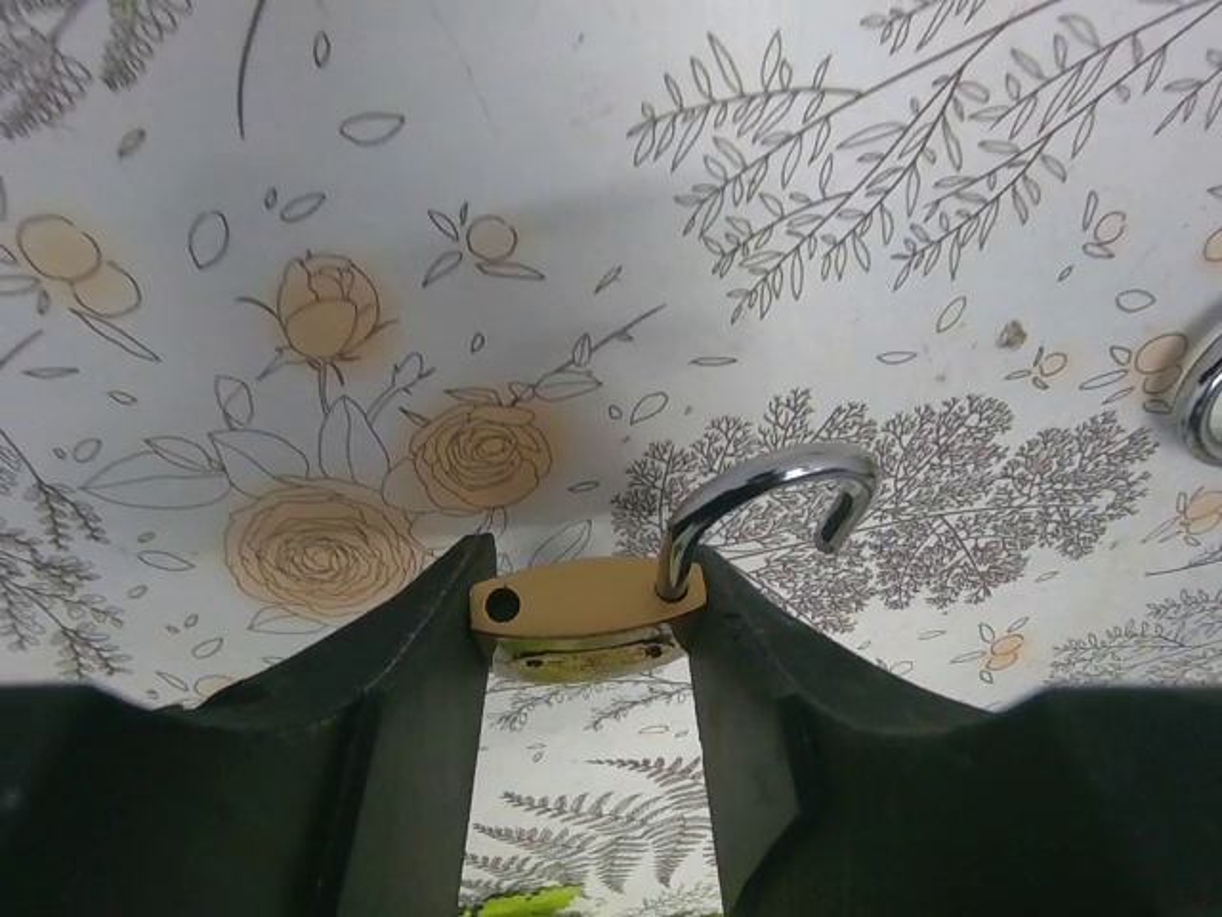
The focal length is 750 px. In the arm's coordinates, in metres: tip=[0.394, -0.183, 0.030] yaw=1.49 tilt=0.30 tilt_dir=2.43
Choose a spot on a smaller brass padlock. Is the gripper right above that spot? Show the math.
Smaller brass padlock: at (596, 619)
Where the gripper would land: (589, 555)
Offset right in the picture ≈ -0.004 m
Offset up in the picture ≈ 0.015 m, ignoring height (the point only appears below the landing spot because of the viewpoint)
Picture right, in the arm's axes = (cos(yaw), sin(yaw)) = (cos(1.49), sin(1.49)) = (0.081, 0.997)
Picture up, in the arm's axes = (-sin(yaw), cos(yaw)) = (-0.997, 0.081)
Move = offset right × picture right + offset up × picture up = -0.004 × (0.081, 0.997) + 0.015 × (-0.997, 0.081) = (-0.015, -0.003) m
New position = tip + move = (0.394, -0.183) + (-0.015, -0.003) = (0.379, -0.186) m
Distance to move = √((-0.015)² + (-0.003)²) = 0.015 m
Lined up (within 0.02 m)? 0.015 < 0.02, so yes
